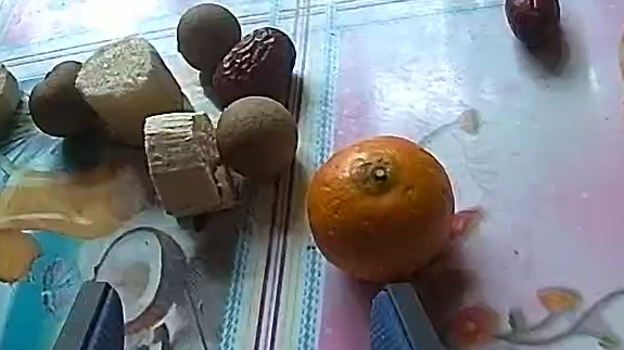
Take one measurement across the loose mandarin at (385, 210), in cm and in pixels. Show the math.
Real size ≈ 3.4 cm
Edge pixels: (310, 229), (454, 193)
Size in the image = √((454 - 310)² + (229 - 193)²) = 148 px
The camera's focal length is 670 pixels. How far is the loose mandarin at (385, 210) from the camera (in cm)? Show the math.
Depth = focal length · real size / size in the image = 670 · 3.4 / 148 = 15.4 cm
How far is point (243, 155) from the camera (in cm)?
18.1
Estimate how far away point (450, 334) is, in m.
0.144
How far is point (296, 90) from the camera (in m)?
0.207
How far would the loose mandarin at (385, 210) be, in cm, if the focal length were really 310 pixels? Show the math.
Depth = focal length · real size / size in the image = 310 · 3.4 / 148 = 7.1 cm
